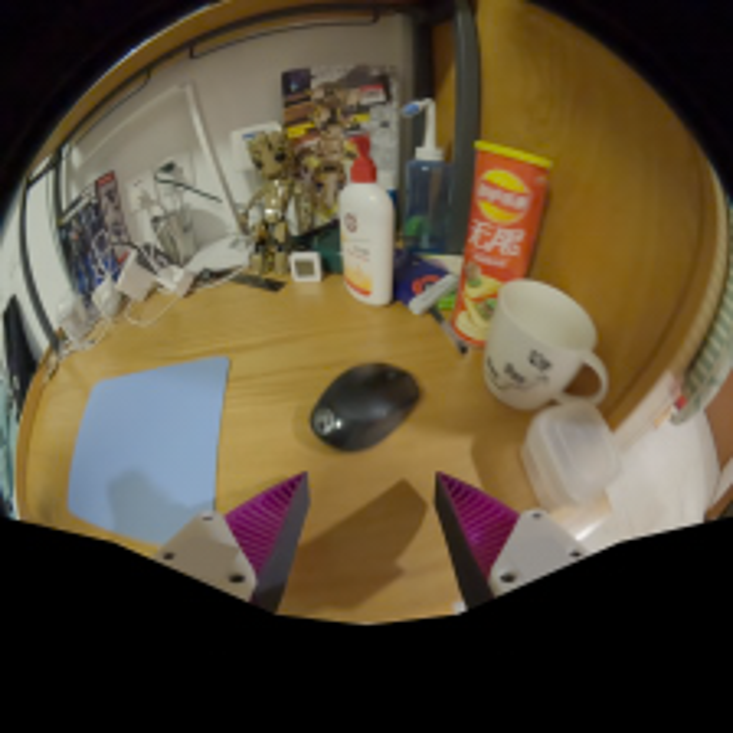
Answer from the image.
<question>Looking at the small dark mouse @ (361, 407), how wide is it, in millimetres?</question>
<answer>57</answer>
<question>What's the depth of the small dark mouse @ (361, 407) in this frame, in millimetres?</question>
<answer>216</answer>
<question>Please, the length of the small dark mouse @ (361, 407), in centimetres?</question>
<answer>8.2</answer>
